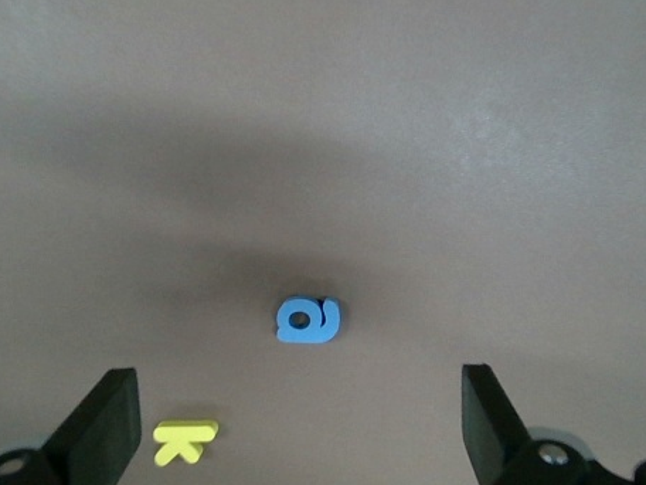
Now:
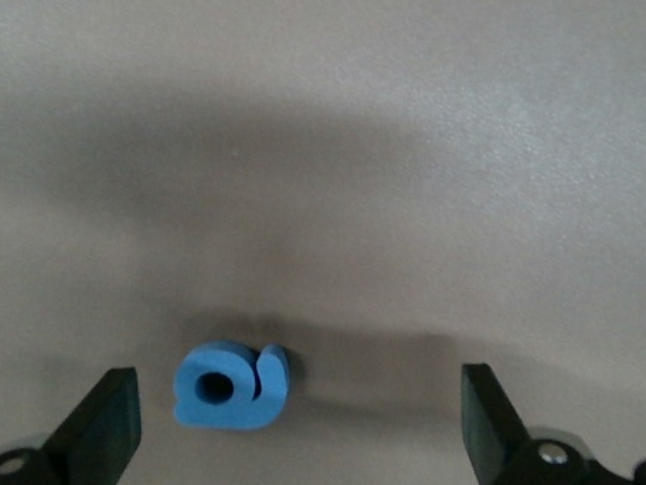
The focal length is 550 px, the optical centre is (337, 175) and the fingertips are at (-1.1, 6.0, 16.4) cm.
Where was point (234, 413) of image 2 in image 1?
[310, 334]
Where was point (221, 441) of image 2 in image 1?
[303, 349]
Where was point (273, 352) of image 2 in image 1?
[332, 300]
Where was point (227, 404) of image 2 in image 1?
[306, 329]
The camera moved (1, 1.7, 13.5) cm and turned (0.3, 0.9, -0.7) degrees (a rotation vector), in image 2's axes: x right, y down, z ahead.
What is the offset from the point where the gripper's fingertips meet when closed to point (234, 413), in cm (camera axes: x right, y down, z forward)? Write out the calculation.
Match in image 1: (310, 334)
Lens distortion: small
With the camera's turn undone = (310, 334) rotated by (-0.3, -0.9, 0.7) degrees = (299, 337)
Shift in y = 337 - 413 = -76 px
Pixels from centre = 337 - 175 = 162 px
Depth = (focal length * move down - pixels from centre * move ahead) / shift = (550 * 1.7 - 162 * 13.5) / (-76) = (935 - 2187) / (-76) = -1252 / (-76) = 16.5 cm
Right of the camera = (x - centre x) * depth / focal length = (234 - 337) * 16.5 / 550 = -3.1 cm
Down from the camera = (y - centre y) * depth / focal length = (413 - 175) * 16.5 / 550 = 7.1 cm
From the fingertips = (right, down, depth) - fingertips = (-3.1, 7.1, 16.5) - (-1.1, 6.0, 16.4) = (-2.0, 1.1, 0.1) cm
Between the fingers? maybe
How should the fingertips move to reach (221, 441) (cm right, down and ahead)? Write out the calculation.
Match in image 1: (303, 349)
Lens distortion: small
With the camera's turn undone = (303, 349) rotated by (-0.3, -0.9, 0.7) degrees = (292, 352)
Shift in y = 352 - 441 = -89 px
Pixels from centre = 352 - 175 = 177 px
Depth = (focal length * move down - pixels from centre * move ahead) / shift = (550 * 1.7 - 177 * 13.5) / (-89) = (935 - 2389.5) / (-89) = -1454.5 / (-89) = 16.3 cm
Right of the camera = (x - centre x) * depth / focal length = (221 - 337) * 16.3 / 550 = -3.4 cm
Down from the camera = (y - centre y) * depth / focal length = (441 - 175) * 16.3 / 550 = 7.9 cm
From the fingertips = (right, down, depth) - fingertips = (-3.4, 7.9, 16.3) - (-1.1, 6.0, 16.4) = (-2.3, 1.9, -0.1) cm
Between the fingers? no
